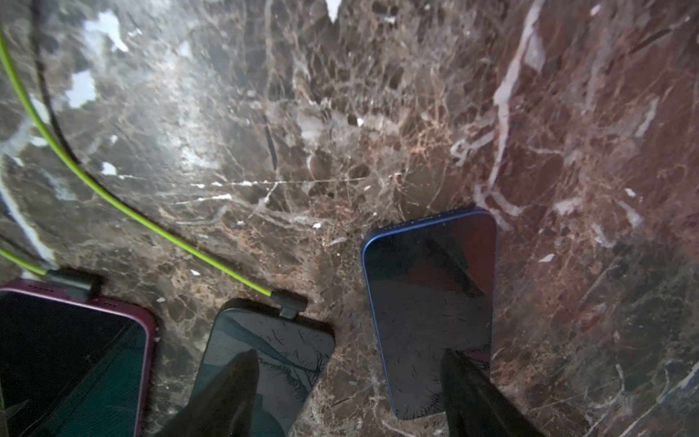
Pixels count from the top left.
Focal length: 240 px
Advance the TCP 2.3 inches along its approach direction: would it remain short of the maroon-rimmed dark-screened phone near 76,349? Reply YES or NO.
NO.
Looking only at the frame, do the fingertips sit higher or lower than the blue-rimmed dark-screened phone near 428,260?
Lower.
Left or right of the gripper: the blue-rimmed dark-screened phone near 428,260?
Right.
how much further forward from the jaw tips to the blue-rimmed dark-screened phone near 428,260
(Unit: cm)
Approx. 4.5 centimeters.
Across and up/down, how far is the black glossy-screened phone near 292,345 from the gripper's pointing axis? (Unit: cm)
3.3 centimeters left; 3.7 centimeters down.
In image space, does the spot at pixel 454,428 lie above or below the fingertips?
Below.
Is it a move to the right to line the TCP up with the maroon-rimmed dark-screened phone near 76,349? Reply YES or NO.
NO.
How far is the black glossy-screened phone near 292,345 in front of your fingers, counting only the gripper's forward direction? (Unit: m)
Approx. 0.038 meters.
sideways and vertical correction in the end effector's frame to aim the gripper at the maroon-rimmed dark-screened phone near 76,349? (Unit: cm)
14.9 centimeters left; 2.9 centimeters down.
